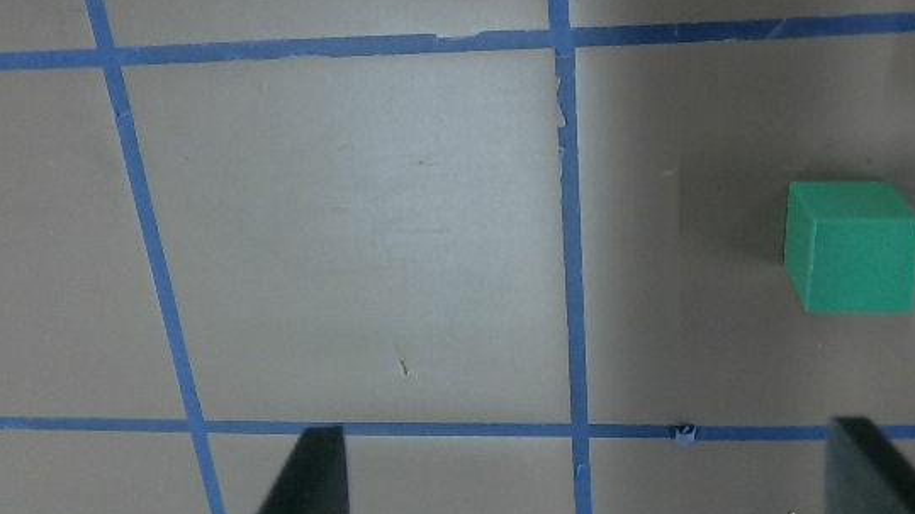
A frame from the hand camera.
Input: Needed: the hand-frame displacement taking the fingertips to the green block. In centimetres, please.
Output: 13.7 cm right, 0.1 cm up and 20.1 cm forward from the fingertips.
